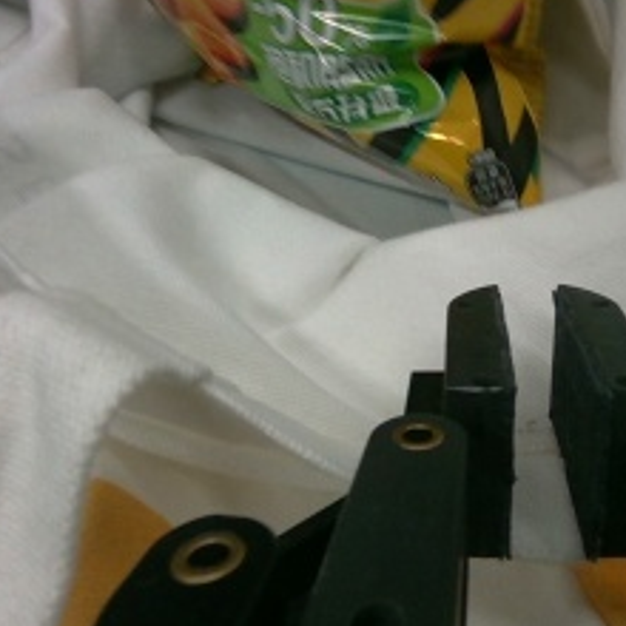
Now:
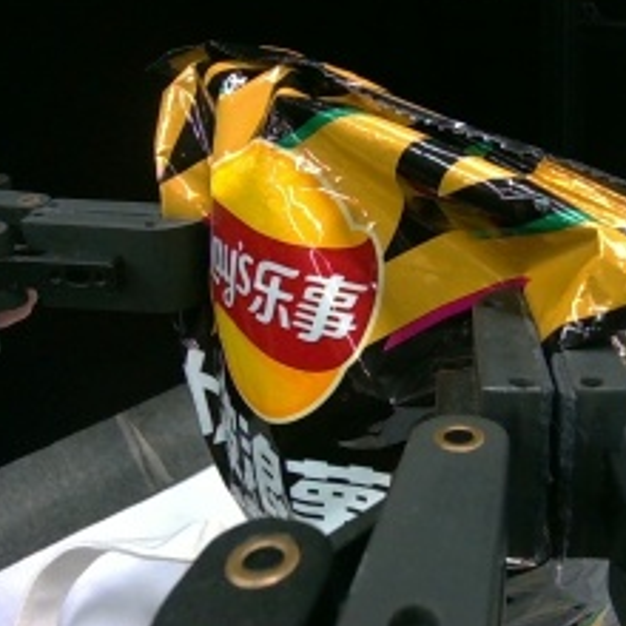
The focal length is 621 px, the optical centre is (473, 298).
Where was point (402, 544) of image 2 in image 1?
on the gripper
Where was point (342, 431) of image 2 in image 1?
moved
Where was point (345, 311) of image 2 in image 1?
moved
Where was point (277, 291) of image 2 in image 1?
moved
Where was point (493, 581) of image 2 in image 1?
on the gripper
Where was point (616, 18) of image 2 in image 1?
out of view
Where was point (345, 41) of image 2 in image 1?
out of view
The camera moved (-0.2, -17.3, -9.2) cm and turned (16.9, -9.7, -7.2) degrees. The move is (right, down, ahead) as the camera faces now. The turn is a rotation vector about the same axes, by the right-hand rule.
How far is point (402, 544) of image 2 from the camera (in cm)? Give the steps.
Same point in image 1: it moves with the camera, so can't triangulate
Depth by eye ≈ 5.4 cm
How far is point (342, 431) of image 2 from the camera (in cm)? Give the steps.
Same point in image 1: it moved, so can't triangulate
Depth by eye ≈ 14.3 cm
